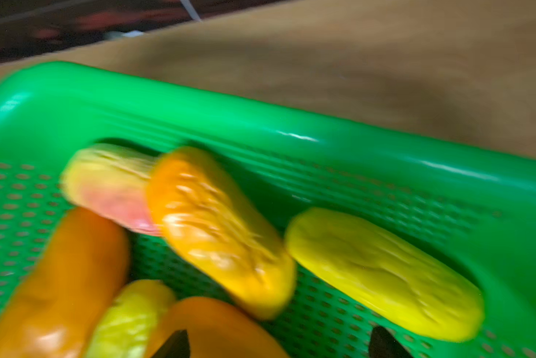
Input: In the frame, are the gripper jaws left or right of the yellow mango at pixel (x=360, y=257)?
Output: left
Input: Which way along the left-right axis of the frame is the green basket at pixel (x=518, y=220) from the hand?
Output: right
